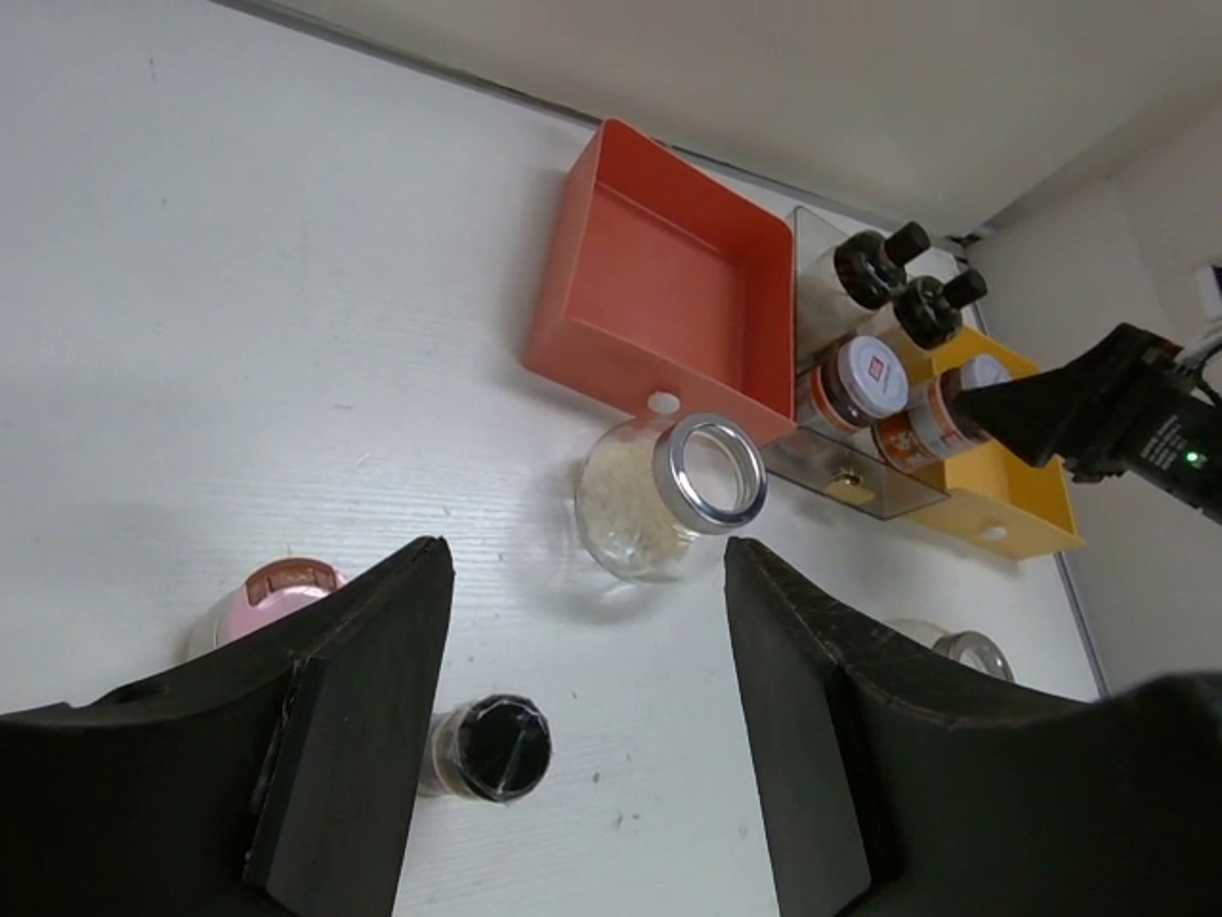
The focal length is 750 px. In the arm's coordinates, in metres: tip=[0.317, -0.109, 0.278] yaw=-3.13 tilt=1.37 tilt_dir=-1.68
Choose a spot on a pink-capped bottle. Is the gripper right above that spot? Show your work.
Pink-capped bottle: pixel (270, 602)
Going straight down, the gripper lands at: (321, 714)
Error right in the image ≈ -0.042 m
Error up in the image ≈ 0.022 m
Image right, in the arm's axes = (cos(yaw), sin(yaw)) = (cos(-3.13), sin(-3.13)) = (-1.000, -0.012)
Image up, in the arm's axes = (-sin(yaw), cos(yaw)) = (0.012, -1.000)
Move = error right × image right + error up × image up = -0.042 × (-1.000, -0.012) + 0.022 × (0.012, -1.000) = (0.042, -0.021) m
Target = tip + move = (0.317, -0.109) + (0.042, -0.021) = (0.359, -0.130) m
Length of the move = √(0.042² + (-0.021)²) = 0.047 m
Lined up (within 0.02 m)? 0.047 ≥ 0.02, so no
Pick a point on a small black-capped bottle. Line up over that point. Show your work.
Small black-capped bottle: pixel (487, 746)
Going straight down, the gripper lands at: (321, 714)
Error right in the image ≈ 0.046 m
Error up in the image ≈ -0.022 m
Image right, in the arm's axes = (cos(yaw), sin(yaw)) = (cos(-3.13), sin(-3.13)) = (-1.000, -0.012)
Image up, in the arm's axes = (-sin(yaw), cos(yaw)) = (0.012, -1.000)
Move = error right × image right + error up × image up = 0.046 × (-1.000, -0.012) + (-0.022) × (0.012, -1.000) = (-0.046, 0.021) m
Target = tip + move = (0.317, -0.109) + (-0.046, 0.021) = (0.271, -0.088) m
Length of the move = √((-0.046)² + 0.021²) = 0.051 m
Lined up already (within 0.02 m)? 0.051 ≥ 0.02, so no
